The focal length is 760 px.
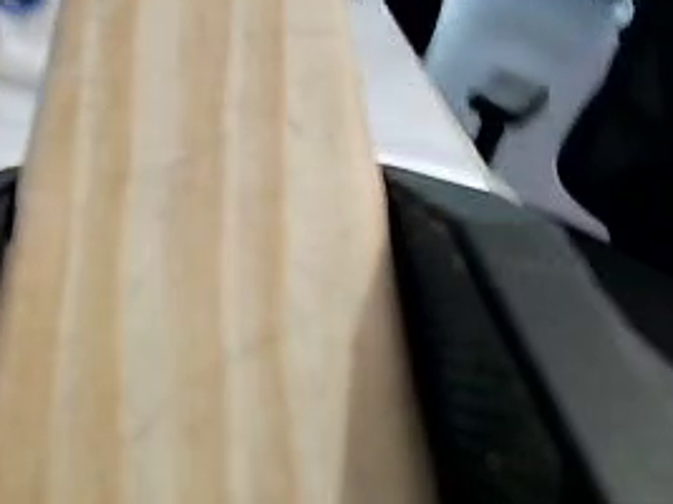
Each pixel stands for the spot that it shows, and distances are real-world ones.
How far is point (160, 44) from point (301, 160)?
0.02 meters

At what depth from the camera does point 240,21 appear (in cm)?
9.0

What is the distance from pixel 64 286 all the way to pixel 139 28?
0.112 feet

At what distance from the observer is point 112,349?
69 millimetres

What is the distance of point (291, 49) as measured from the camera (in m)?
0.09

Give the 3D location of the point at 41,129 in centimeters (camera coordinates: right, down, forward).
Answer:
(-3.2, -1.3, 8.0)

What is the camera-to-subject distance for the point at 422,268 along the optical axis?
0.252ft

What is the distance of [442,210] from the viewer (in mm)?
76

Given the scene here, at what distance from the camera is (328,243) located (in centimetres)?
7.9

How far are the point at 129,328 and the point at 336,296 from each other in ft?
0.07

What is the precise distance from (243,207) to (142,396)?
22mm

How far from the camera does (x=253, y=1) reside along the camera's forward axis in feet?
0.30

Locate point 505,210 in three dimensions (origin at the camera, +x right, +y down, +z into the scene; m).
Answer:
(0.015, -0.004, 0.077)

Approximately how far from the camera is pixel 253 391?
70mm

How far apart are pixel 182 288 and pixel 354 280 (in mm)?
17

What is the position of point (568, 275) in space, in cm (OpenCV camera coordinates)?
(1.9, 0.2, 6.9)

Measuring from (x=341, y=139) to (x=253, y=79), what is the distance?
0.01 m

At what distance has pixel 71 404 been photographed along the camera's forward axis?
6.7 centimetres
